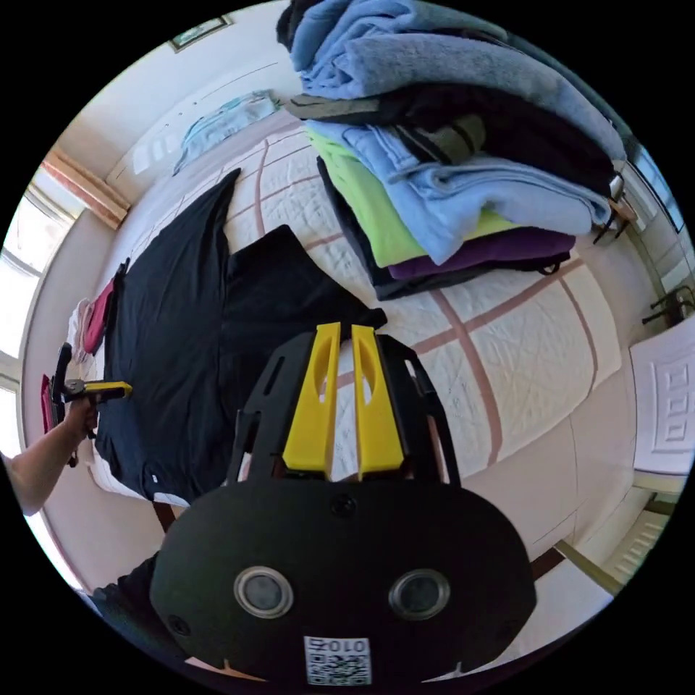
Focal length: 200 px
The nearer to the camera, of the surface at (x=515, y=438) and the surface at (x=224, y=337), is the surface at (x=515, y=438).
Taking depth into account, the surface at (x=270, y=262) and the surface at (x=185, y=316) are 19.0 cm apart.
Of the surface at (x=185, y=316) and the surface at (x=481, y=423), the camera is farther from the surface at (x=185, y=316).
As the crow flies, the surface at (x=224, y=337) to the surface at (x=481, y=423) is 35.5 cm.
